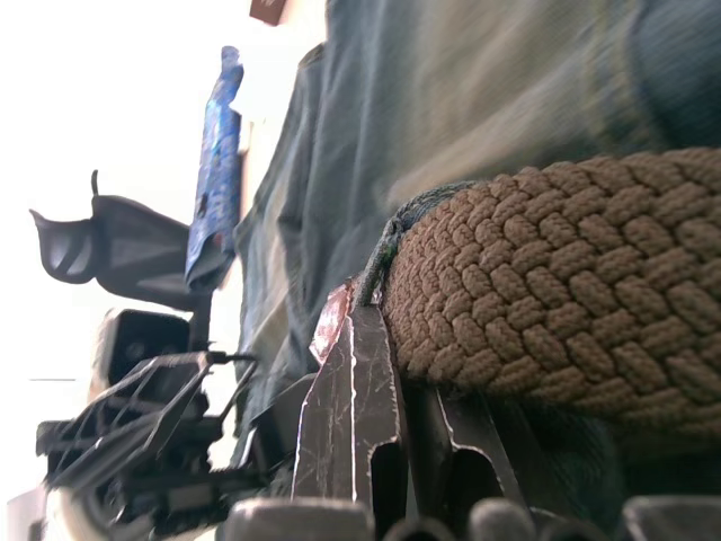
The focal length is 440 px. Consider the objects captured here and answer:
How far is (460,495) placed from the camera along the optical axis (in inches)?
2.37

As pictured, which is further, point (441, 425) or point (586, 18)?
point (586, 18)

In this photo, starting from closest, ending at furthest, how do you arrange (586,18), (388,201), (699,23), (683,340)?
(683,340) → (699,23) → (586,18) → (388,201)

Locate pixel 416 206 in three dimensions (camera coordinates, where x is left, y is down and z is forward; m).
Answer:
(-0.013, -0.015, 0.107)

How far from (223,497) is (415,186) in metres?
0.15

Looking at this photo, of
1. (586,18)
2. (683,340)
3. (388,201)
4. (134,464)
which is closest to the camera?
(683,340)

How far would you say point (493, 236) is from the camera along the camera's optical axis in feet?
0.21

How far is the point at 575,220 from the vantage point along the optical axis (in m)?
0.06

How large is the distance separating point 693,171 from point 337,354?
55 mm

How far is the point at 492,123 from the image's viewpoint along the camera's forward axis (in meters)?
0.14

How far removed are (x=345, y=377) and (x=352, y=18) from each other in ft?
0.84

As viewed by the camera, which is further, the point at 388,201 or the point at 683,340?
the point at 388,201

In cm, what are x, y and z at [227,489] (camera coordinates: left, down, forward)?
(5.6, 9.2, 18.5)

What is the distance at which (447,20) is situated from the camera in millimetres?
172

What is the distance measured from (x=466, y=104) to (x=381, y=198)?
0.206 ft

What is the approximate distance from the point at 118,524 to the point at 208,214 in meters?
0.54

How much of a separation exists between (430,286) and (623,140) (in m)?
0.06

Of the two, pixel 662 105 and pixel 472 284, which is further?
pixel 662 105

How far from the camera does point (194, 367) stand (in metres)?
0.17

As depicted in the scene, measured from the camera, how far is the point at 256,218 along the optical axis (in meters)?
0.46

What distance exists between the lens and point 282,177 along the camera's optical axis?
37.2 cm

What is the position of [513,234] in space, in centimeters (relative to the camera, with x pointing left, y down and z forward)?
(-2.2, -0.5, 6.3)

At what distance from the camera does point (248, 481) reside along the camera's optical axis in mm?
192
